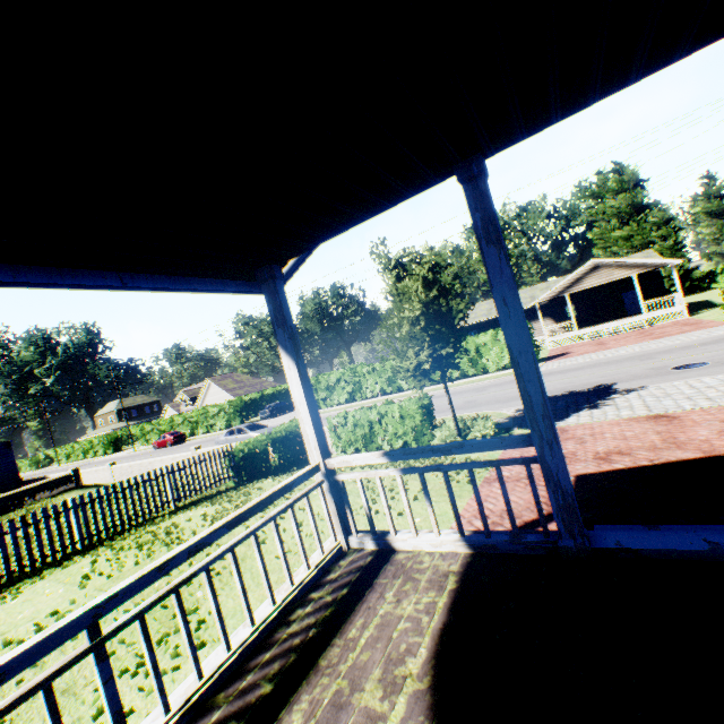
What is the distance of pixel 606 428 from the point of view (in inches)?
384

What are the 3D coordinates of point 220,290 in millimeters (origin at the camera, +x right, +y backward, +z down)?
(-1682, -4289, -851)

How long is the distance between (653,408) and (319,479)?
10772mm

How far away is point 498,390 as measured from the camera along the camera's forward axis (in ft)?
65.5

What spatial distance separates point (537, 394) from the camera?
120 inches

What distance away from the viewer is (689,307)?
36594mm

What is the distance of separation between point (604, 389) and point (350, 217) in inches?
561

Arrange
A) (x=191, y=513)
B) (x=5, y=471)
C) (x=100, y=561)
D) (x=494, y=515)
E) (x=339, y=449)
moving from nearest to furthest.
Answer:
(x=494, y=515)
(x=100, y=561)
(x=191, y=513)
(x=339, y=449)
(x=5, y=471)

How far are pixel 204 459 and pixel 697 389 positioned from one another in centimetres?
1553

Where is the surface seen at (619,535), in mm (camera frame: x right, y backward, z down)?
(2188, -3078, 1477)

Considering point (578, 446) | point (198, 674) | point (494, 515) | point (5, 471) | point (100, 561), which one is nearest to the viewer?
point (198, 674)

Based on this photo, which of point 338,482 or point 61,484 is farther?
point 61,484

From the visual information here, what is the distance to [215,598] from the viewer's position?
2.92 metres

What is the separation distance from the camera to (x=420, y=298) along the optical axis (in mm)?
10547

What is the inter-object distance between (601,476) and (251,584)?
6208mm

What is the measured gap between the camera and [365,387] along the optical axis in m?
33.8

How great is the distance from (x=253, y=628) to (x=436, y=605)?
1.58 meters

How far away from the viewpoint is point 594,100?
2.68 metres

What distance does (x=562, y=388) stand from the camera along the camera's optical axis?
1614 cm

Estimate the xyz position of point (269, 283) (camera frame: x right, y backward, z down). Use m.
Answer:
(-1.10, -4.31, -0.94)

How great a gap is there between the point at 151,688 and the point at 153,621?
1307 mm

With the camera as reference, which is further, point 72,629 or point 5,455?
point 5,455

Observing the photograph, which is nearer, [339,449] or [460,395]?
[339,449]
